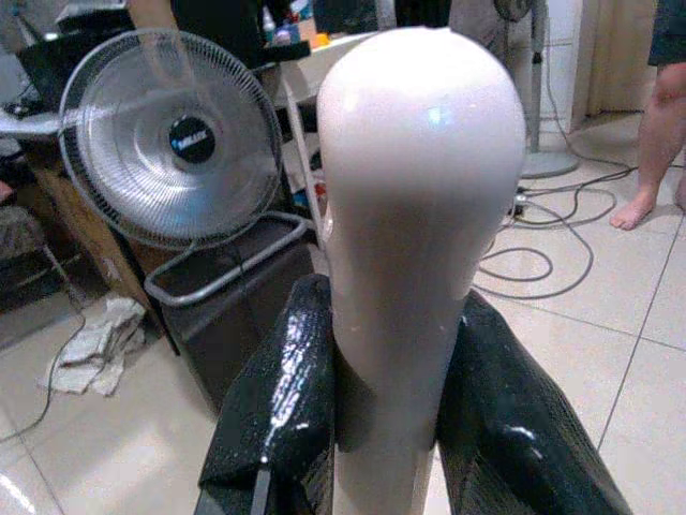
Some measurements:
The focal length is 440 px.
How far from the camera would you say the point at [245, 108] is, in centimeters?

Looks like 97.2 cm.

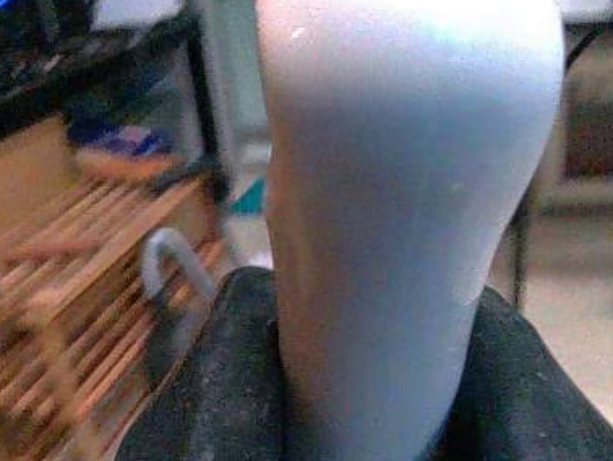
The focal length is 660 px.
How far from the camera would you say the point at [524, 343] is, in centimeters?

Looks like 7.5 cm.

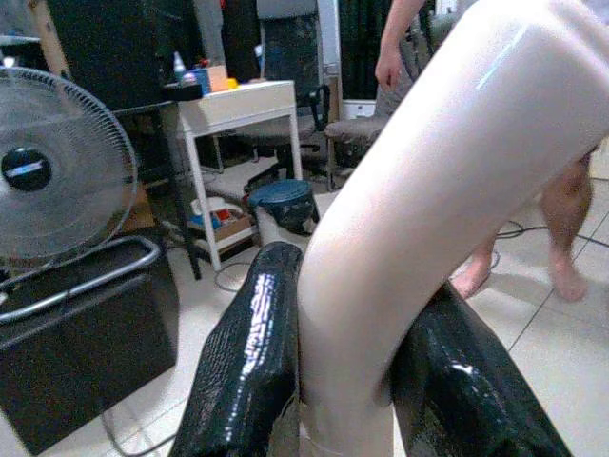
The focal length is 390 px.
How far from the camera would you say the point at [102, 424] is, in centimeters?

Looks like 92.6 cm.

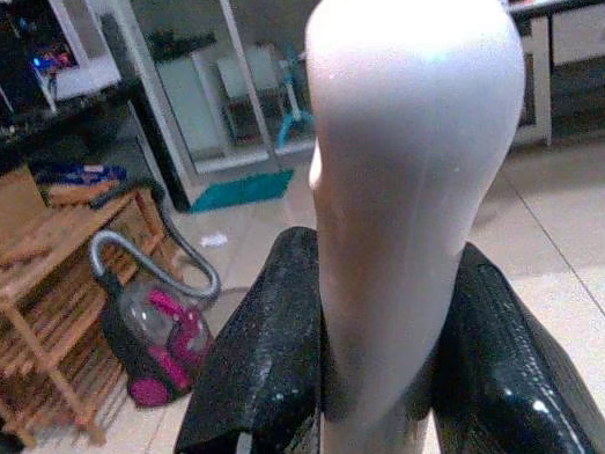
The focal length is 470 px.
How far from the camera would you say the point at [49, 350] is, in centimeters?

Looks like 109.6 cm.

